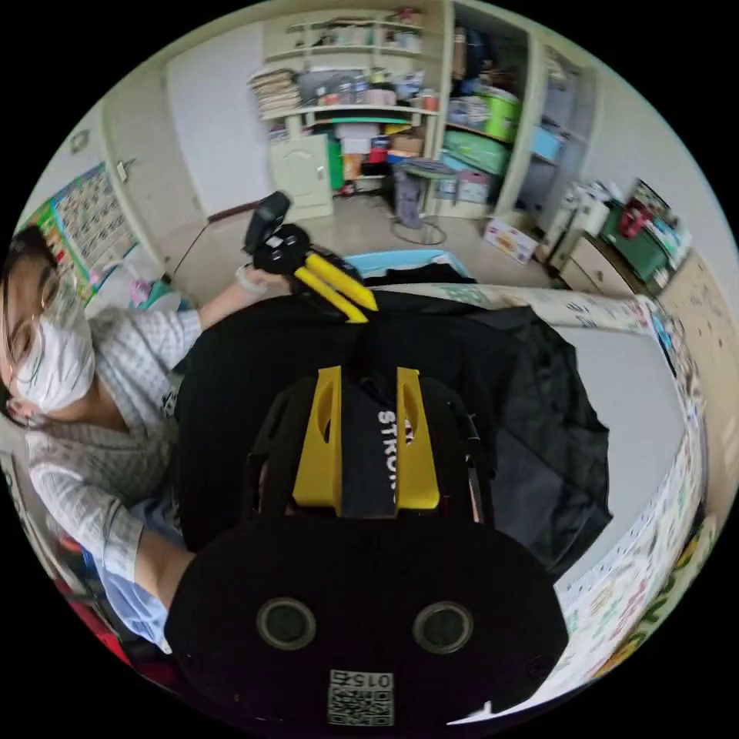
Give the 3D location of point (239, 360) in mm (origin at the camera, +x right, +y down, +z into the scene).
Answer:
(-195, -20, 290)

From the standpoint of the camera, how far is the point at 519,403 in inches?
10.70

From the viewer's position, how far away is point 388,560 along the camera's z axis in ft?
0.131

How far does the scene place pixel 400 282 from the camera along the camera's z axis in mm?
686

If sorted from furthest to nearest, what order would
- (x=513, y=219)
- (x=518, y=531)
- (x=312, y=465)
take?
(x=513, y=219), (x=518, y=531), (x=312, y=465)

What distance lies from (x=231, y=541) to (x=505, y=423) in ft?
1.006

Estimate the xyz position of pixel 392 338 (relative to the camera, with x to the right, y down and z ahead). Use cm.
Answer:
(3.2, -5.1, 30.7)

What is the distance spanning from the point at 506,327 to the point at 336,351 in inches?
11.45

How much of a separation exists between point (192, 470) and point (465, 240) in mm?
1968

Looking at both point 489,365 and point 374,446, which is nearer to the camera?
point 374,446

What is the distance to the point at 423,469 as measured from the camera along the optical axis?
67mm

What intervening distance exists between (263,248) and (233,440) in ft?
0.857

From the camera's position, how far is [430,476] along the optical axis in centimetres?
6.5

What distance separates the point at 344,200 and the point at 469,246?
4.219 ft

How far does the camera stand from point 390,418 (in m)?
0.259

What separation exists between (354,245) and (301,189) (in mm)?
716

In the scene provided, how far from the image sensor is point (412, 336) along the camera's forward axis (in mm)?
311

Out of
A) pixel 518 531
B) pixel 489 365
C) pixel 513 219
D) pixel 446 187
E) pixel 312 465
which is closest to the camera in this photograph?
pixel 312 465

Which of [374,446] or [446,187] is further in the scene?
[446,187]

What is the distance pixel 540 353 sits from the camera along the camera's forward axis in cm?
31.7

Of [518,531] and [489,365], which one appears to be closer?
[518,531]

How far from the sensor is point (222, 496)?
0.206m

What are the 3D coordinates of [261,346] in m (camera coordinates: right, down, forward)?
(-0.164, -0.041, 0.302)
